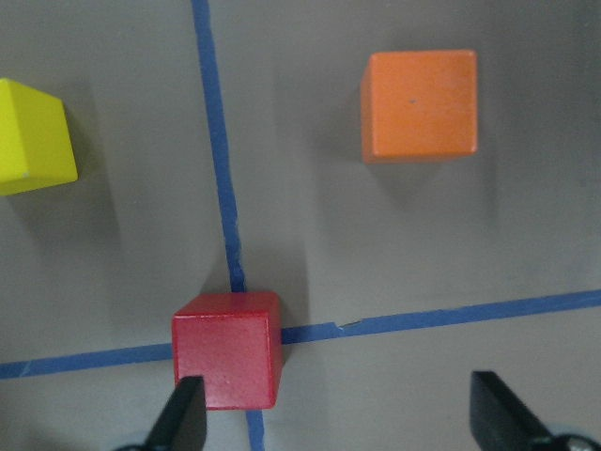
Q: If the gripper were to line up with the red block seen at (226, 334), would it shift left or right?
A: Left, no doubt.
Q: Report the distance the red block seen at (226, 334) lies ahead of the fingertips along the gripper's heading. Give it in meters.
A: 0.053 meters in the pointing direction.
